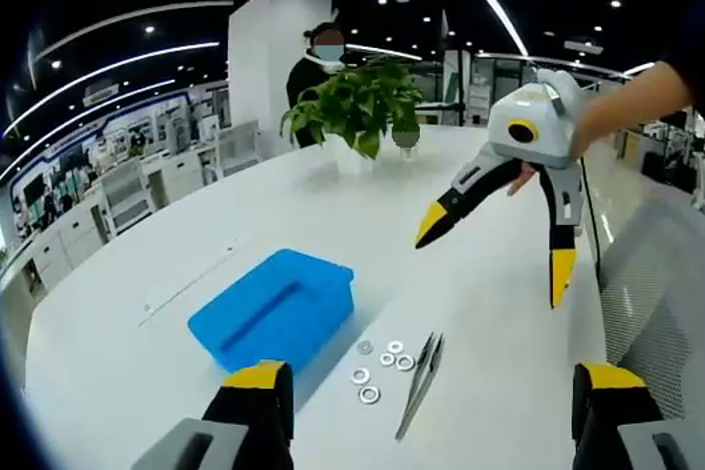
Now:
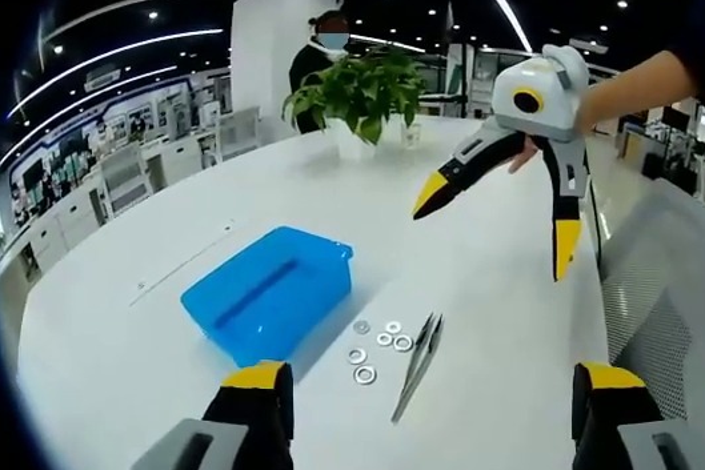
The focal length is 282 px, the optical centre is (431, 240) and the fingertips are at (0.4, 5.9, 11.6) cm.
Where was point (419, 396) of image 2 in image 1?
[422, 413]
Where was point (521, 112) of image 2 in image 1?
[517, 142]
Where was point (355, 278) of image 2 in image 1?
[357, 300]
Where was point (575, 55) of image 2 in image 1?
[568, 80]
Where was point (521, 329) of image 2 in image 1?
[520, 346]
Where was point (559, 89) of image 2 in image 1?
[553, 117]
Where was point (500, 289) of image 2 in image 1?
[499, 307]
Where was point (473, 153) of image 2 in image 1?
[471, 182]
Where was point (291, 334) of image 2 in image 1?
[296, 356]
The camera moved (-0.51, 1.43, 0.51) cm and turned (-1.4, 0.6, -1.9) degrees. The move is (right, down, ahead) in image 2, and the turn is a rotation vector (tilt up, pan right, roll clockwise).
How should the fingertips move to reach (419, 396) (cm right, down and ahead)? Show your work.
In image 1: (422, 413)
Lens distortion: too large to triangulate
Estimated depth ≈ 19.9 cm
Right of the camera ≈ -0.9 cm
Down from the camera ≈ 12.4 cm
From the fingertips = (right, down, depth) - fingertips = (-0.9, 12.4, 19.9) - (0.4, 5.9, 11.6) = (-1.3, 6.5, 8.3) cm
Would the fingertips close on that exact spot? no
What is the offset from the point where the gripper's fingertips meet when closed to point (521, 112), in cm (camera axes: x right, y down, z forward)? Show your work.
In image 1: (517, 142)
Lens distortion: too large to triangulate
Estimated depth ≈ 21.6 cm
Right of the camera ≈ 7.8 cm
Down from the camera ≈ -11.0 cm
From the fingertips = (right, down, depth) - fingertips = (7.8, -11.0, 21.6) - (0.4, 5.9, 11.6) = (7.4, -16.9, 10.0) cm
Would the fingertips close on that exact spot? no
